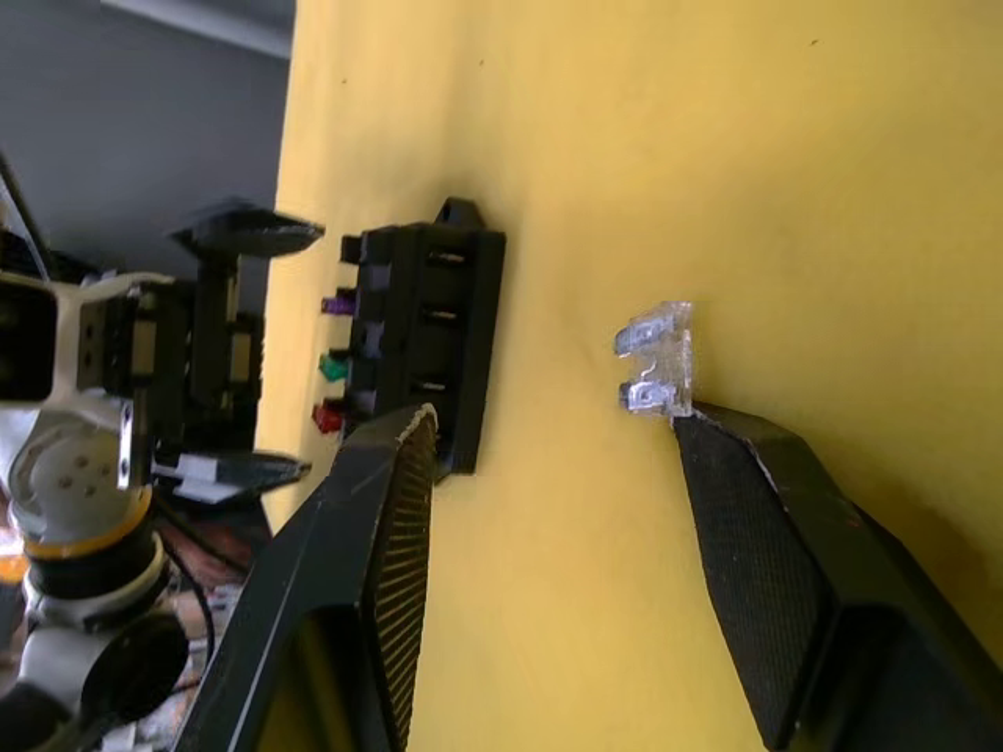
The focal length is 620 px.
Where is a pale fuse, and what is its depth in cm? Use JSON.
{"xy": [659, 361], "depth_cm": 9.9}
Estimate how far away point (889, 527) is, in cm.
7.1
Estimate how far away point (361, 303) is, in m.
0.16
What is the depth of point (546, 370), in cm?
14.3
